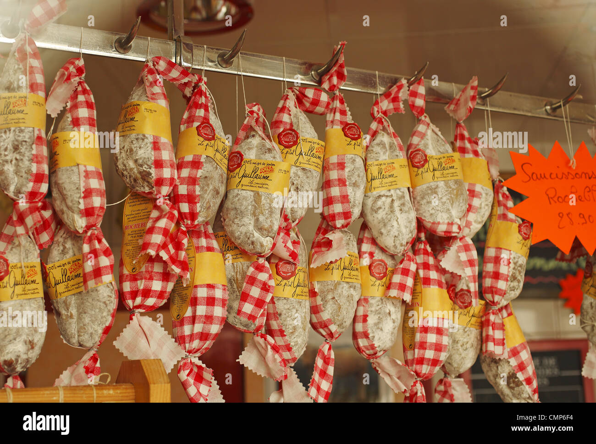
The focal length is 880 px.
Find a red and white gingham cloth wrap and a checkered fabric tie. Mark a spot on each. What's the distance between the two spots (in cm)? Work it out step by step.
Red and white gingham cloth wrap: pixel (260, 284), depth ≈ 101.1 cm
Checkered fabric tie: pixel (88, 173), depth ≈ 96.2 cm
Difference across the image ≈ 22.4 cm
Depth difference = 101.1 − 96.2 = 4.9 cm
Straight-line distance = √(difference across the image² + depth difference²) = √(22.4² + 4.9²) = 22.9 cm
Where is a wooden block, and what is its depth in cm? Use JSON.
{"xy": [146, 379], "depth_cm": 85.1}
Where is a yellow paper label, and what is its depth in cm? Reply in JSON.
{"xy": [181, 290], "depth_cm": 100.5}
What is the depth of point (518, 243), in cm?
121.0
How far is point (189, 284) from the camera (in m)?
0.997
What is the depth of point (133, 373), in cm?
88.0
